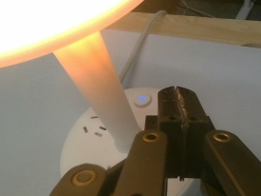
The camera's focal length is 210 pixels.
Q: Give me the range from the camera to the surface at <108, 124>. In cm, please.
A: roughly 13.4 centimeters
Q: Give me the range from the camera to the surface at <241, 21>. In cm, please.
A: roughly 31.0 centimeters
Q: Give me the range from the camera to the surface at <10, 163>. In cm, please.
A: roughly 21.7 centimeters
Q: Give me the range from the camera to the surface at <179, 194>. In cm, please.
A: roughly 12.8 centimeters
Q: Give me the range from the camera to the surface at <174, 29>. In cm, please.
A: roughly 33.3 centimeters
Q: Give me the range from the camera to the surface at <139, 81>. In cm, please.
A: roughly 24.8 centimeters
